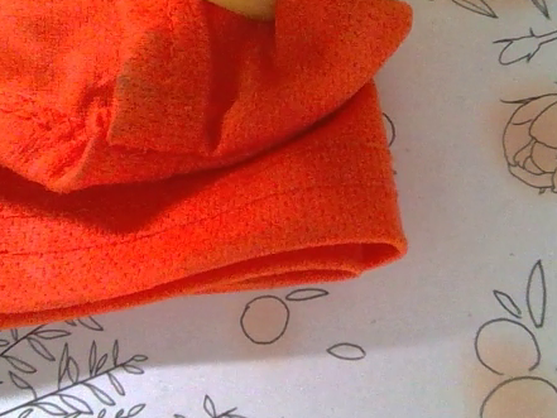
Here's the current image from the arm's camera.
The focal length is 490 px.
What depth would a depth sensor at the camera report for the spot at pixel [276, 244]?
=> about 7 centimetres
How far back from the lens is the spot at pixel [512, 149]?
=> about 8 centimetres
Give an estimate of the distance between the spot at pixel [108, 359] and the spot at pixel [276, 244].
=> about 4 centimetres
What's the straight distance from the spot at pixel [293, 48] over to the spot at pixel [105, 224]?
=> about 4 centimetres
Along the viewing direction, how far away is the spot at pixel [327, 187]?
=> about 7 centimetres
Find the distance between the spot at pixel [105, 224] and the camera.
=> about 8 centimetres
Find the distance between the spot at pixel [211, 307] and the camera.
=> about 9 centimetres
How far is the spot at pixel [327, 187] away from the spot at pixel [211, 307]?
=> about 3 centimetres
